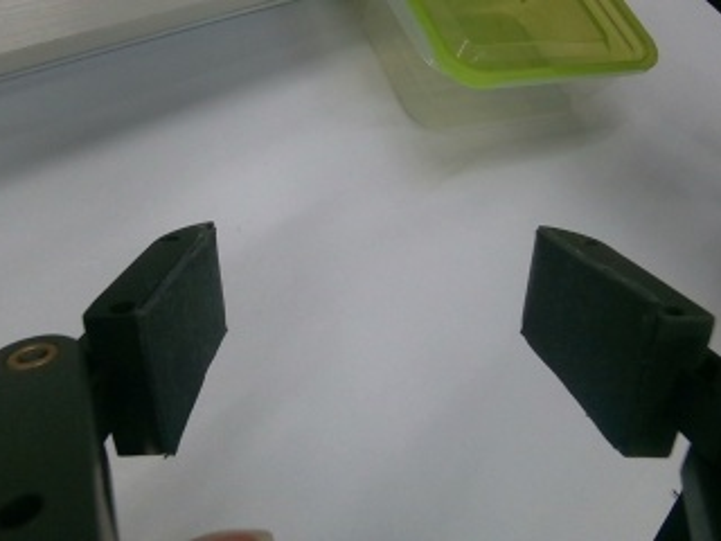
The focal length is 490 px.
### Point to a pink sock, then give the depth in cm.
There isn't a pink sock in this view.

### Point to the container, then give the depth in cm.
column 528, row 37, 24.2 cm

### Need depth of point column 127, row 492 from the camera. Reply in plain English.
The depth of point column 127, row 492 is 14.8 cm.

